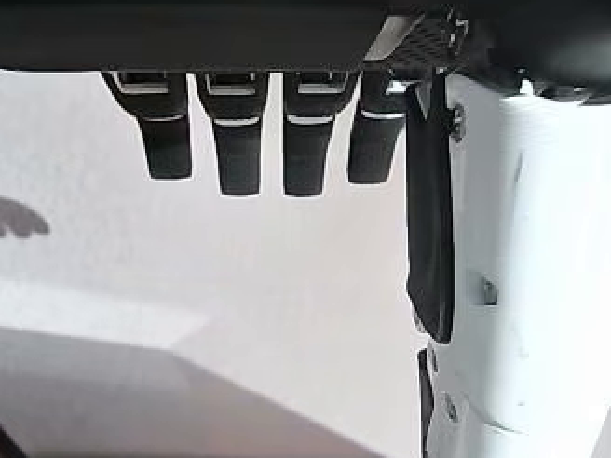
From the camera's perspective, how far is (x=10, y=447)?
10.88 inches

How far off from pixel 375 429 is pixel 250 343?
0.932 ft

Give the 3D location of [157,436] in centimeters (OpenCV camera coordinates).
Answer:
(-8.6, 12.2, 34.8)

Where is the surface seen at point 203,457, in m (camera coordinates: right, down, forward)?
(-0.056, 0.127, 0.332)

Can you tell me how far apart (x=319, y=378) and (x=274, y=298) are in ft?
0.47

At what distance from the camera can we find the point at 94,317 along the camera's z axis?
639mm

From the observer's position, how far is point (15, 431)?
0.969 feet

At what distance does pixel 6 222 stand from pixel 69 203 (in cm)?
6.7

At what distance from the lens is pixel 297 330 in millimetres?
837

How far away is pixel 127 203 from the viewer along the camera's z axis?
0.67 meters

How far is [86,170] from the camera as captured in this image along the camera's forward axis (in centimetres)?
64.3

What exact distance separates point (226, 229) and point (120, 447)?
46.9 cm

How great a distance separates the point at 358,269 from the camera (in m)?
0.93

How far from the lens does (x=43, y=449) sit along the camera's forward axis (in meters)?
0.28

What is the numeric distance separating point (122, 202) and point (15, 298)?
154 millimetres

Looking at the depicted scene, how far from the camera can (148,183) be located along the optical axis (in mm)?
693

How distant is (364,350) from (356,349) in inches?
0.64

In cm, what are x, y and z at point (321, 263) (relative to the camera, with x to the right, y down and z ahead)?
(2.4, 5.0, 87.4)
